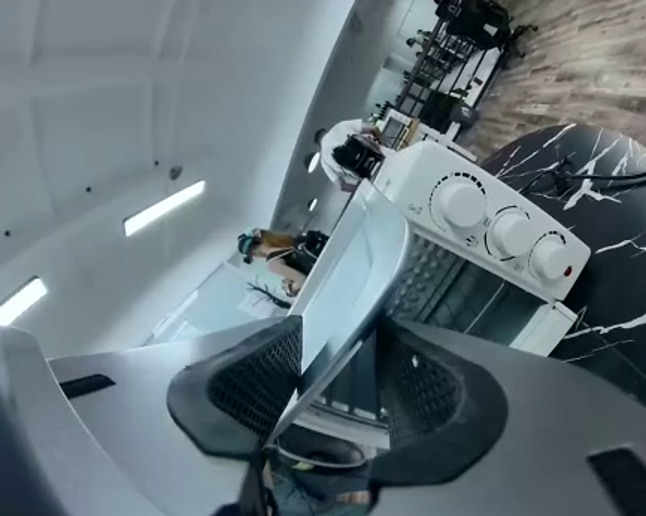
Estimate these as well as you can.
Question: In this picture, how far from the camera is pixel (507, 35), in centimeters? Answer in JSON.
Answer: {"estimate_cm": 117}

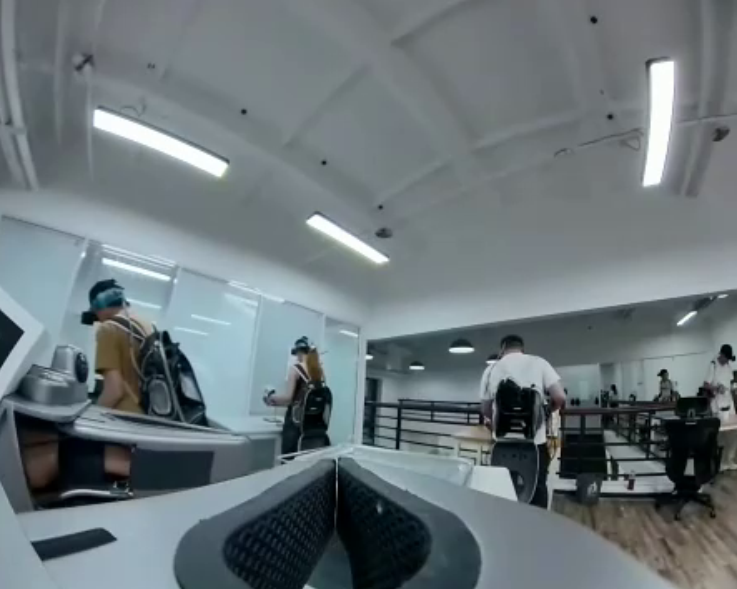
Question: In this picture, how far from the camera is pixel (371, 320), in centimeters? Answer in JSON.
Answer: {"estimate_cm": 455}

